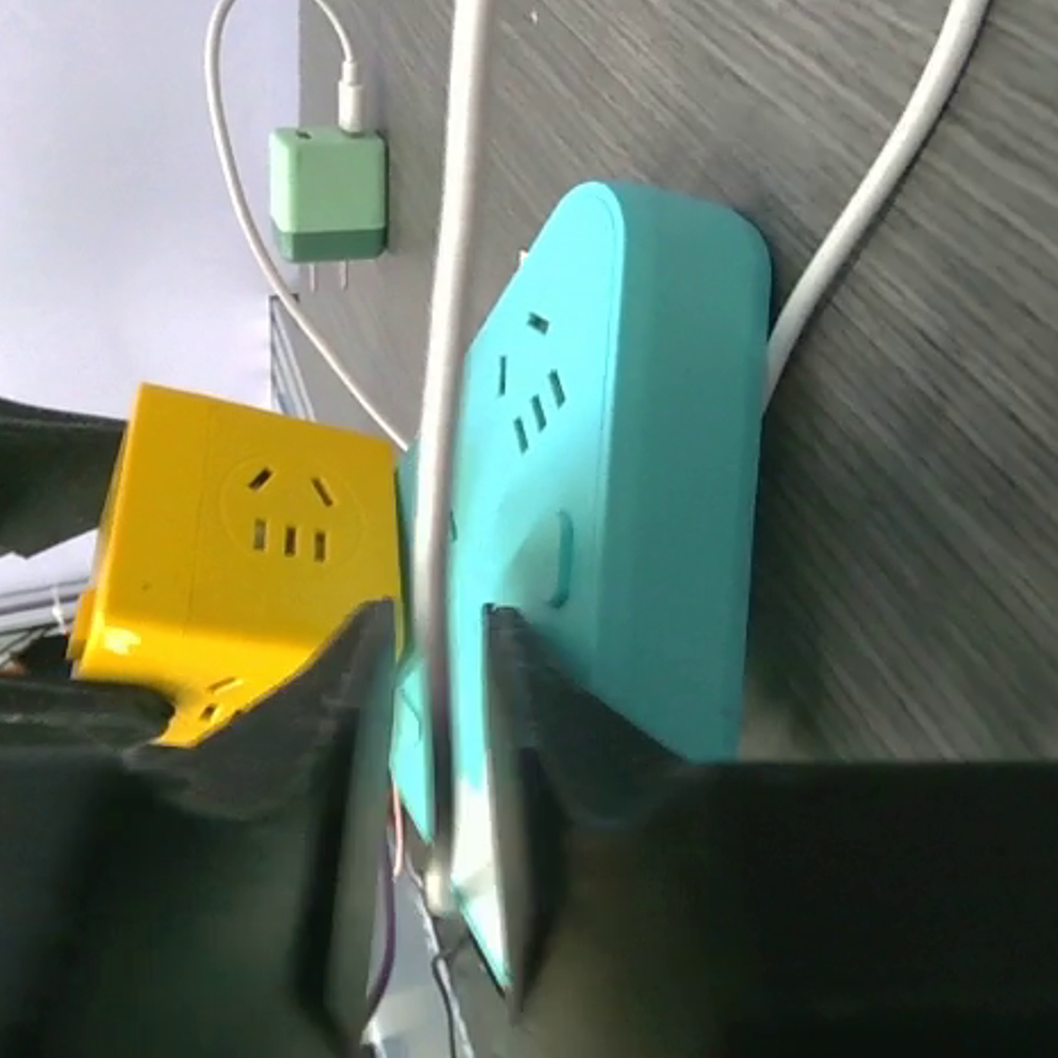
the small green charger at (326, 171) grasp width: 42 mm
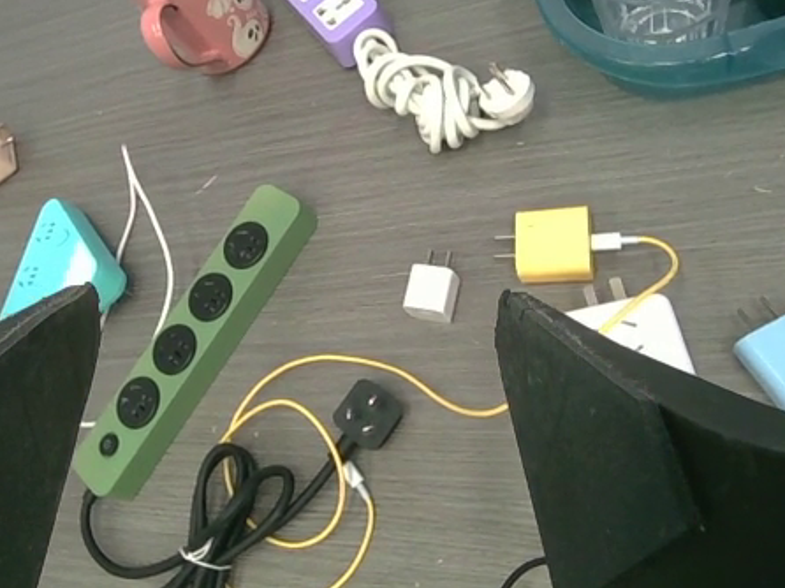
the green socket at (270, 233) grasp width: 50 mm
